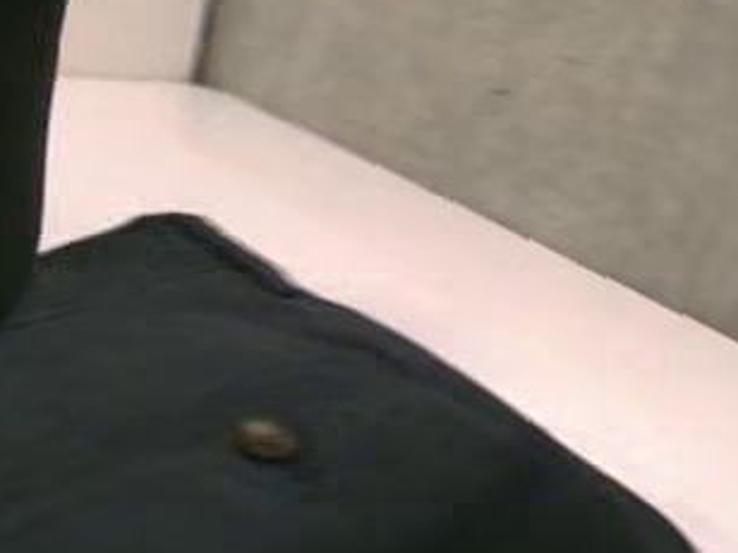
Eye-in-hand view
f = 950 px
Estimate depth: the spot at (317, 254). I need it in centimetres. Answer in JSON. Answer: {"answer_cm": 63.7}
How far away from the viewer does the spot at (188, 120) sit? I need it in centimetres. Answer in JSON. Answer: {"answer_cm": 84.1}
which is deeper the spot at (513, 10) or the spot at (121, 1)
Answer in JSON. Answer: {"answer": "spot at (121, 1)"}
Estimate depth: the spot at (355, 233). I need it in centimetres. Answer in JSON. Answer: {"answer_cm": 68.6}
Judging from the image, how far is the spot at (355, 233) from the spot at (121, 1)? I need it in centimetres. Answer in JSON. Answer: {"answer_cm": 36.4}
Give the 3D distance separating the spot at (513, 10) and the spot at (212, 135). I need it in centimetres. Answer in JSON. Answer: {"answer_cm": 27.8}
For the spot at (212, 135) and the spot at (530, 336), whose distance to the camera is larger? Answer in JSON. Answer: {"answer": "spot at (212, 135)"}
